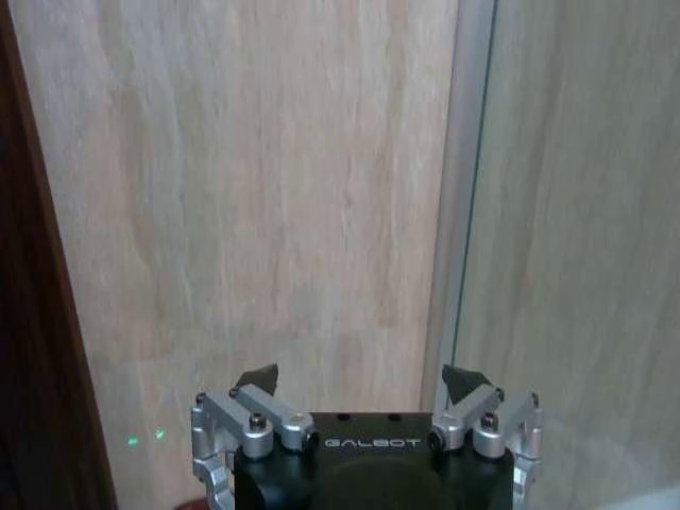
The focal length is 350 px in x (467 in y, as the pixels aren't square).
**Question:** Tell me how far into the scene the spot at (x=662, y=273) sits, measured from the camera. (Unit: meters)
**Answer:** About 0.552 m.

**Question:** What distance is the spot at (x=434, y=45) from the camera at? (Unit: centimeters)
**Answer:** About 41.2 cm.

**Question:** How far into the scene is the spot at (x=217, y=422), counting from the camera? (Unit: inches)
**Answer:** About 5.4 in.

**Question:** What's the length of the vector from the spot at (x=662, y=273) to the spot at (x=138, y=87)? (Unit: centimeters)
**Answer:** About 77.4 cm.

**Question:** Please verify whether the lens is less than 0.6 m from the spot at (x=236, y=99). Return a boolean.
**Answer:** True

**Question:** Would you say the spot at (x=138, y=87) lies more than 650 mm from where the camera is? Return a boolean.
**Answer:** False

